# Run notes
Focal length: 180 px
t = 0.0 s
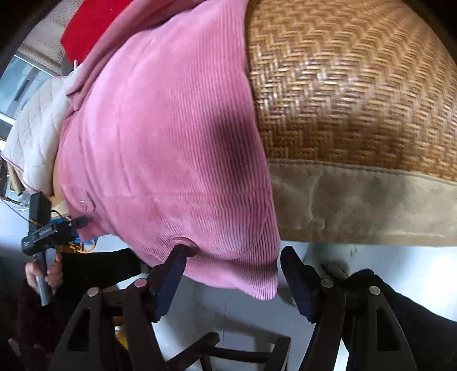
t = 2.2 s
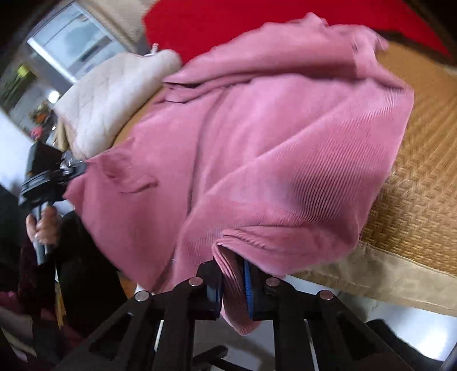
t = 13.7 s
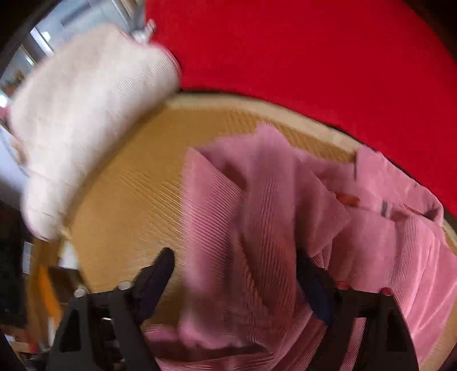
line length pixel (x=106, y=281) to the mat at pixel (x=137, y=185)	6.4 inches
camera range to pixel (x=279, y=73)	8.7 inches
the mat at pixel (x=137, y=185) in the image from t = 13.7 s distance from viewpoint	9.8 inches
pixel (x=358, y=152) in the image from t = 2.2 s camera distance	2.5 inches
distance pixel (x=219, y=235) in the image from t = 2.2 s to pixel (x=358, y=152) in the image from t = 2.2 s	3.5 inches
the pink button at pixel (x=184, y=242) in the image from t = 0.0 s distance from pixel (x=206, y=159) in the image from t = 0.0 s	2.5 inches
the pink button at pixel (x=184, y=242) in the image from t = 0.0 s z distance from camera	4.7 inches
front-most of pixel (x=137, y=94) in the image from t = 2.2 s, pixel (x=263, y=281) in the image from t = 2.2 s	pixel (x=263, y=281) in the image from t = 2.2 s
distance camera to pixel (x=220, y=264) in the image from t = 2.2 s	3.4 inches
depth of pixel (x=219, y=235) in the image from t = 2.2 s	4.1 inches
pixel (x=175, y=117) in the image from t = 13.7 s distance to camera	11.8 inches
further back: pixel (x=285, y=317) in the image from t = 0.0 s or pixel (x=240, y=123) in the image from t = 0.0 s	pixel (x=285, y=317) in the image from t = 0.0 s
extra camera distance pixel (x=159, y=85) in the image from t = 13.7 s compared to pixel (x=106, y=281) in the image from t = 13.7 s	3.8 inches
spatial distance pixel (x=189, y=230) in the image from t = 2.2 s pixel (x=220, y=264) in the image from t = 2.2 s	1.5 inches
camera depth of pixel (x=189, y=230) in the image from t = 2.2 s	4.5 inches
